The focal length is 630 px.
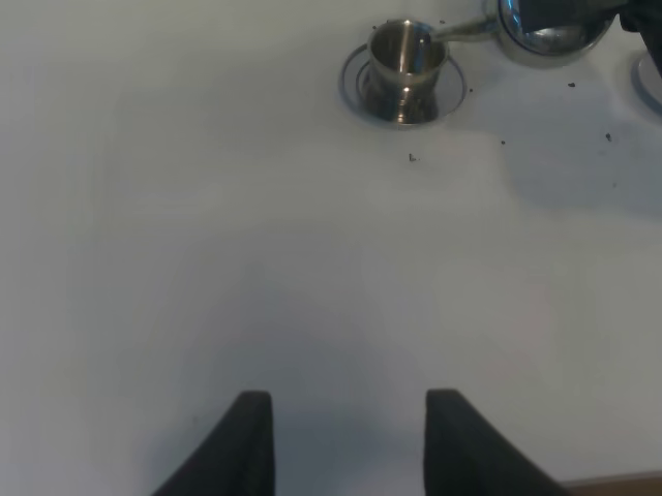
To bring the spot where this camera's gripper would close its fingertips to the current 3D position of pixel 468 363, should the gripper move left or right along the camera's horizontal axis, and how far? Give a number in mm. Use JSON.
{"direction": "right", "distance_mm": 76}

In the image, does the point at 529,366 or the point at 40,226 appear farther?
the point at 40,226

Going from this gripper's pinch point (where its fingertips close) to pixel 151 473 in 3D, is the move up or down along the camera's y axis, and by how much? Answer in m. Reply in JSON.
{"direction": "down", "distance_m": 0.090}

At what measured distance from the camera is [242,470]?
0.09 meters

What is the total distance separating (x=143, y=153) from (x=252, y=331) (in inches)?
6.74

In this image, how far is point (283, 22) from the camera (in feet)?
1.82

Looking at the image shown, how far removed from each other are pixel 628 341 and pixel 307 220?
22.1cm

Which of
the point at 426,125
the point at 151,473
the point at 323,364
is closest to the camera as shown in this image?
the point at 151,473

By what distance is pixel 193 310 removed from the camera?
0.40 m

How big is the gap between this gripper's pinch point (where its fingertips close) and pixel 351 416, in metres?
0.25

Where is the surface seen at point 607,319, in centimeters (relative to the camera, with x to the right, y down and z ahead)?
(17.2, 4.3, 40.2)

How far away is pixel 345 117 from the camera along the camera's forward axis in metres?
0.49

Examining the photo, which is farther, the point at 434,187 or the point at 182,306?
the point at 434,187

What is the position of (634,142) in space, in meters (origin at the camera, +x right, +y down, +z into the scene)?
(0.229, -0.085, 0.487)

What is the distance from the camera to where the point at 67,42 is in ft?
1.75

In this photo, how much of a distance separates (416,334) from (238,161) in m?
0.19

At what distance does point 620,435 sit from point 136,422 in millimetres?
275

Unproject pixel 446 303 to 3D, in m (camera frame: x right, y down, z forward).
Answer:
(0.071, 0.033, 0.405)

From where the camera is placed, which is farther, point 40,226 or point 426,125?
point 426,125

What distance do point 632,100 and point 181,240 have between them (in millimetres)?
373

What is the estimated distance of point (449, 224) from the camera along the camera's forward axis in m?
0.44

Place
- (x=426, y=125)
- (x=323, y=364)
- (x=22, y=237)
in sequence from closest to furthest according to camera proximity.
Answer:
(x=323, y=364) < (x=22, y=237) < (x=426, y=125)

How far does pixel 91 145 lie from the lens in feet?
1.54

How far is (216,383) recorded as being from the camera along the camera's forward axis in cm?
37.1

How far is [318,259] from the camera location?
1.380 ft

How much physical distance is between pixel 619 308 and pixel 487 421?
0.395 feet

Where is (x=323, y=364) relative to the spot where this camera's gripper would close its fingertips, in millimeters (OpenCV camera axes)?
(-12, 38, 256)
